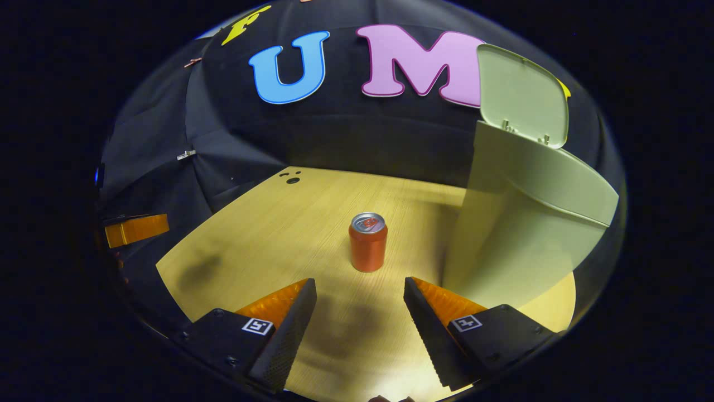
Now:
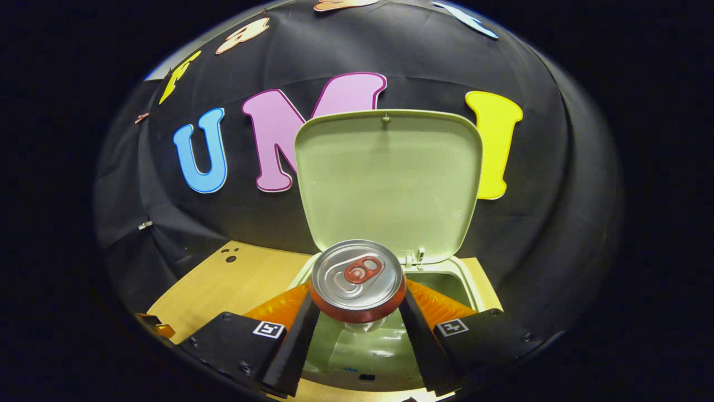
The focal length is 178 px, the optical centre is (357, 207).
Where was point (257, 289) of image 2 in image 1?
[332, 205]
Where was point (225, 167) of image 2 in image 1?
[323, 75]
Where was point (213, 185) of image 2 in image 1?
[299, 93]
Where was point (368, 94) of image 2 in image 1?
[473, 47]
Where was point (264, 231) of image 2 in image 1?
[344, 148]
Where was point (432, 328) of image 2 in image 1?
on the gripper
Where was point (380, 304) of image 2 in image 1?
moved
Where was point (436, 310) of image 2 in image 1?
on the gripper
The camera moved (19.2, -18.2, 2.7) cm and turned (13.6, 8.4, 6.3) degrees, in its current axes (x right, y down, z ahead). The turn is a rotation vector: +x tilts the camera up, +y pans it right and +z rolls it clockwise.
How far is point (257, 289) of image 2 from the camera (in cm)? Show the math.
Match in image 1: (332, 205)
Lens distortion: too large to triangulate
Depth ≈ 46.6 cm
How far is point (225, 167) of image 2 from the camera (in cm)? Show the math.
Match in image 1: (323, 75)
Lens distortion: too large to triangulate
Depth ≈ 41.6 cm
